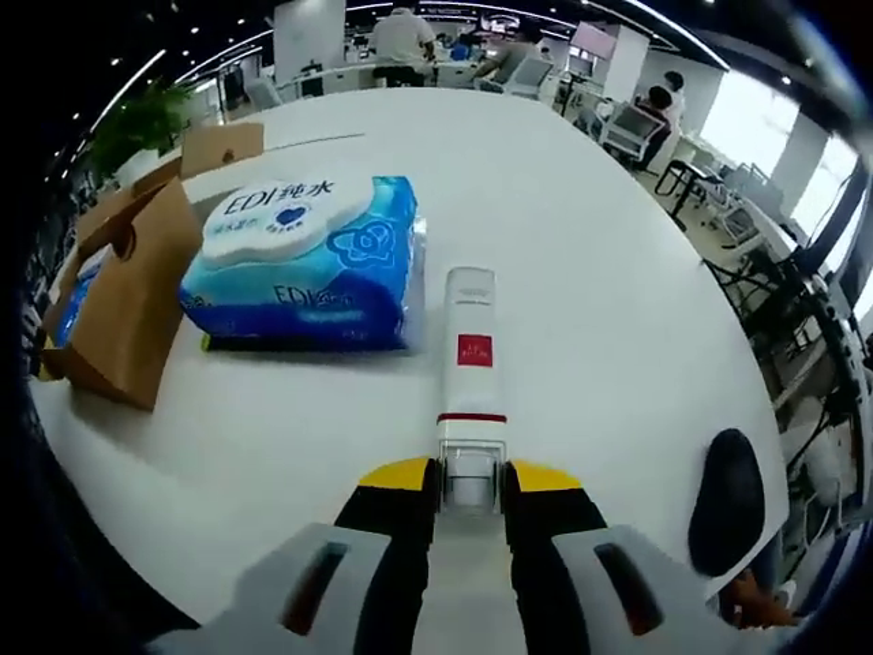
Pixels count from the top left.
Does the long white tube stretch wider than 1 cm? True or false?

true

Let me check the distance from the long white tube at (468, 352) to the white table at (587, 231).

20.3 cm

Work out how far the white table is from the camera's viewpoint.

24.8 cm

